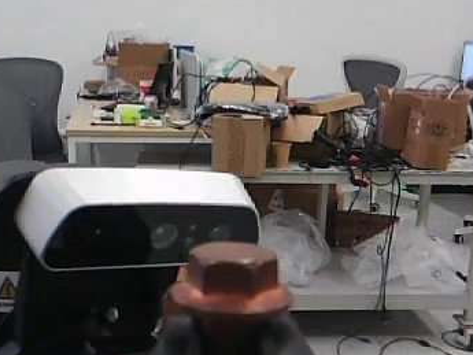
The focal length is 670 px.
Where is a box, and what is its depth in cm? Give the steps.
Pixel: (241, 136)
Edge pixels: (213, 144), (268, 146)
Size in the image = sqrt((268 - 213)^2 + (146 - 144)^2) = 55 px
Physical size: about 17.6 cm
Depth = focal length * physical size / size in the image = 670 * 17.6 / 55 = 214.4 cm
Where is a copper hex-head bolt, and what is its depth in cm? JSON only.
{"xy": [232, 291], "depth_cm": 10.0}
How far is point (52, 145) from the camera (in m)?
2.91
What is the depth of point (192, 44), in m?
3.58
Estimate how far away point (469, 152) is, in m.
2.45
